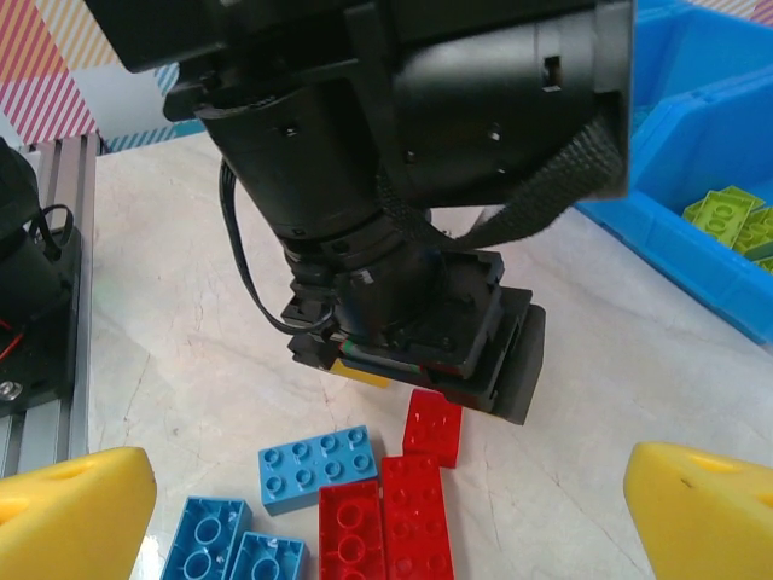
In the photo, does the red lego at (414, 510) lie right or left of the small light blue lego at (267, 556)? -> right
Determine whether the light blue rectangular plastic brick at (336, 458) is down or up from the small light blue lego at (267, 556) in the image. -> up
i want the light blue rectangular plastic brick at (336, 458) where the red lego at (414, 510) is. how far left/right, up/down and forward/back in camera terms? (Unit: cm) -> right: 4.2, down: 1.9, back: 2.2
